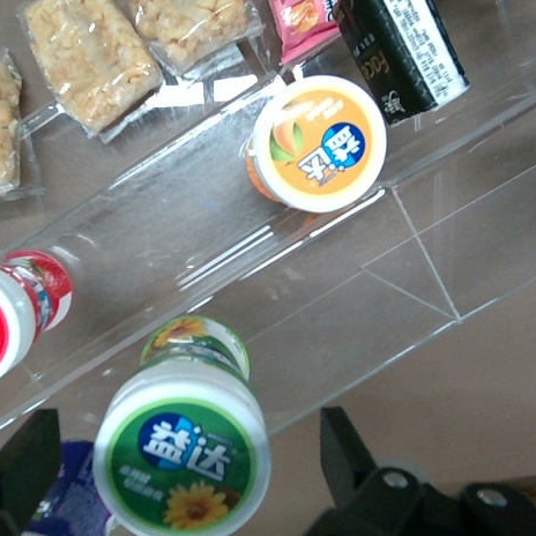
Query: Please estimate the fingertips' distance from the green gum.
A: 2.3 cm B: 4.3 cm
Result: A
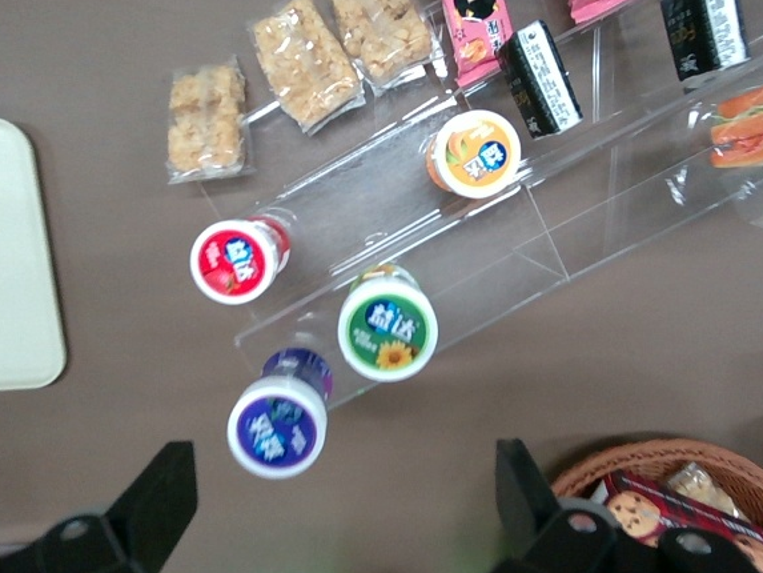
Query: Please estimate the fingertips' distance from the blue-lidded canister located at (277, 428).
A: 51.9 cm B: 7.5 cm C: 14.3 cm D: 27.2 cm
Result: C
